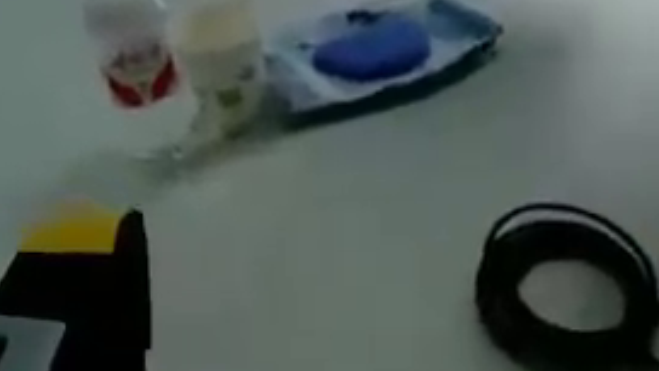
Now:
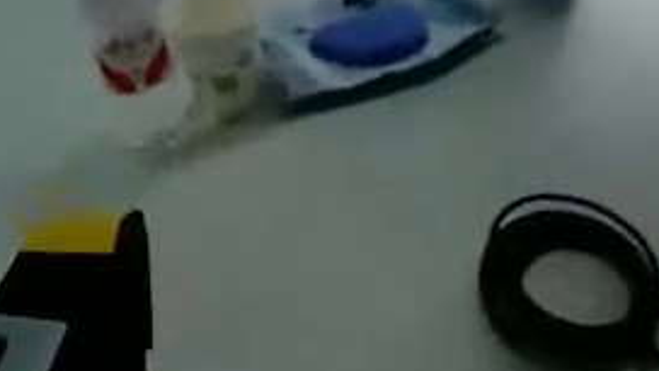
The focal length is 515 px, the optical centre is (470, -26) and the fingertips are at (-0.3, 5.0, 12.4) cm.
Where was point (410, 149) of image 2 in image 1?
[410, 160]
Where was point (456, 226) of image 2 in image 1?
[456, 237]
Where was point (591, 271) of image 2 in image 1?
[586, 278]
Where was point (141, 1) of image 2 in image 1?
[147, 18]
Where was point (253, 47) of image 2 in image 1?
[256, 62]
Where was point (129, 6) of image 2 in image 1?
[135, 24]
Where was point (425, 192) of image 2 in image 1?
[423, 203]
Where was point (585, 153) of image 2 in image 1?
[585, 163]
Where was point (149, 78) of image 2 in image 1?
[155, 92]
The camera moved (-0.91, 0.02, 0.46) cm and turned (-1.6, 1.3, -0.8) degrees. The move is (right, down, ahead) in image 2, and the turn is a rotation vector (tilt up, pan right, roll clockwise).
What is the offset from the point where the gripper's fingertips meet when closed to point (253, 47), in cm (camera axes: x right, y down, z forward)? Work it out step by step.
Match in image 1: (256, 62)
Lens distortion: large, but it has little effect on this depth
Without the rotation = (256, 62) rotated by (1.6, -1.3, 0.8) degrees = (242, 45)
Shift in x = 242 - 253 = -11 px
Pixels from centre = 242 - 470 = -228 px
Depth = (focal length * move right - pixels from centre * move ahead) / shift = (515 * (-0.91) - (-228) * 0.46) / (-11) = (-468.65 - (-104.88)) / (-11) = -363.77 / (-11) = 33.1 cm
Right of the camera ≈ -15.0 cm
Down from the camera ≈ 5.0 cm
Offset = (right, down, depth) - fingertips = (-15.0, 5.0, 33.1) - (-0.3, 5.0, 12.4) = (-14.7, 0.0, 20.7) cm
Would the fingertips close on that exact spot? no
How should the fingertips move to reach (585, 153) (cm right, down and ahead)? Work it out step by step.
Match in image 1: (585, 163)
Lens distortion: too large to triangulate
Estimated depth ≈ 34.1 cm
Right of the camera ≈ 8.1 cm
Down from the camera ≈ 12.6 cm
Offset = (right, down, depth) - fingertips = (8.1, 12.6, 34.1) - (-0.3, 5.0, 12.4) = (8.4, 7.6, 21.7) cm
Would the fingertips close on that exact spot? no
